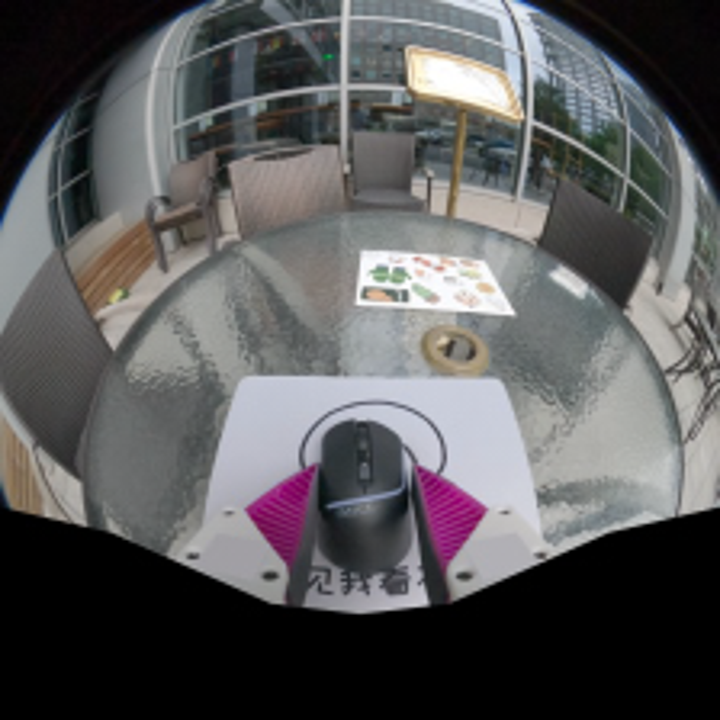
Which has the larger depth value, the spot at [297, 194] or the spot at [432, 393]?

The spot at [297, 194]

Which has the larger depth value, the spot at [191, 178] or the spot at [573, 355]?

The spot at [191, 178]

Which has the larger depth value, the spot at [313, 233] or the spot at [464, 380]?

The spot at [313, 233]

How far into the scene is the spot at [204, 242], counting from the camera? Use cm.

243.2 cm

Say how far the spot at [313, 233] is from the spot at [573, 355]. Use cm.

50.1 cm

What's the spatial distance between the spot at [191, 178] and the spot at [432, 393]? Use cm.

294.4 cm

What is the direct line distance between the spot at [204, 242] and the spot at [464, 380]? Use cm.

304.6 cm

